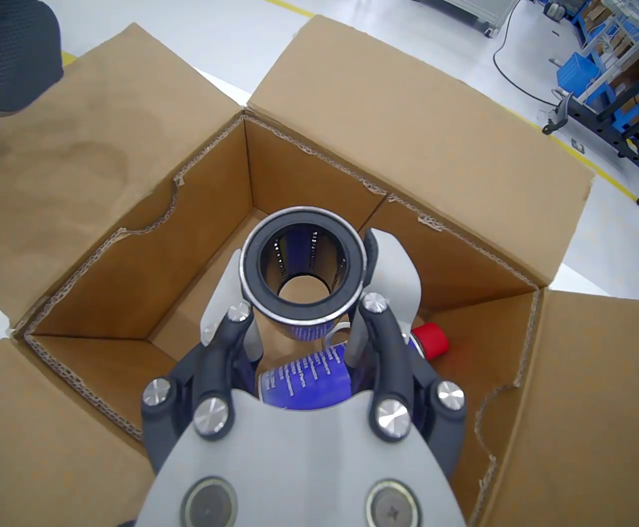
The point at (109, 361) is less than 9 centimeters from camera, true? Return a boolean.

false

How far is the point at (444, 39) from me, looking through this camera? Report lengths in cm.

about 201.9 centimeters

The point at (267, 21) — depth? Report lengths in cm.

about 174.6 centimeters

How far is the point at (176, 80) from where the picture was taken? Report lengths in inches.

about 7.8 inches

